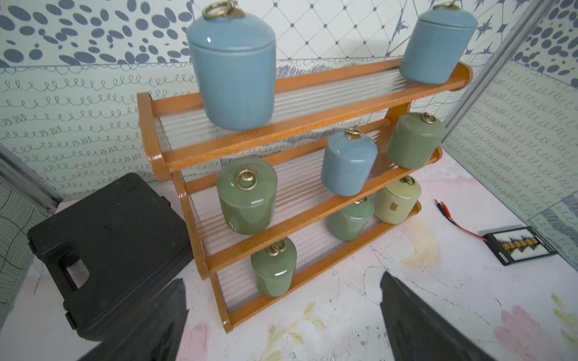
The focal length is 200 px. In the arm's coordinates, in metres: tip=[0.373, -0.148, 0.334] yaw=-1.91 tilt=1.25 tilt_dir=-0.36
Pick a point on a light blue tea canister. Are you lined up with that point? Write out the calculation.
Light blue tea canister: pixel (231, 39)
Where the gripper would land, going straight down: (270, 360)
Gap right in the image: about -0.044 m
Gap up in the image: about 0.143 m
Image right, in the arm's axes = (cos(yaw), sin(yaw)) = (cos(-1.91), sin(-1.91)) = (-0.333, -0.943)
Image up, in the arm's axes = (-sin(yaw), cos(yaw)) = (0.943, -0.333)
Move = gap right * image right + gap up * image up = -0.044 * (-0.333, -0.943) + 0.143 * (0.943, -0.333) = (0.150, -0.006) m
New position = tip + move = (0.373, -0.148) + (0.150, -0.006) = (0.523, -0.154) m
Distance to move = sqrt(0.150^2 + (-0.006)^2) = 0.150 m
Lined up (within 0.02 m)? 0.150 >= 0.02, so no
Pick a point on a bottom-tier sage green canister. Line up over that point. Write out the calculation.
Bottom-tier sage green canister: pixel (274, 262)
Where the gripper would land, going straight down: (270, 360)
Gap right in the image: about -0.001 m
Gap up in the image: about 0.099 m
Image right, in the arm's axes = (cos(yaw), sin(yaw)) = (cos(-1.91), sin(-1.91)) = (-0.333, -0.943)
Image up, in the arm's axes = (-sin(yaw), cos(yaw)) = (0.943, -0.333)
Move = gap right * image right + gap up * image up = -0.001 * (-0.333, -0.943) + 0.099 * (0.943, -0.333) = (0.094, -0.032) m
New position = tip + move = (0.373, -0.148) + (0.094, -0.032) = (0.467, -0.180) m
Distance to move = sqrt(0.094^2 + (-0.032)^2) = 0.099 m
Lined up before the move (within 0.02 m)? 0.099 >= 0.02, so no
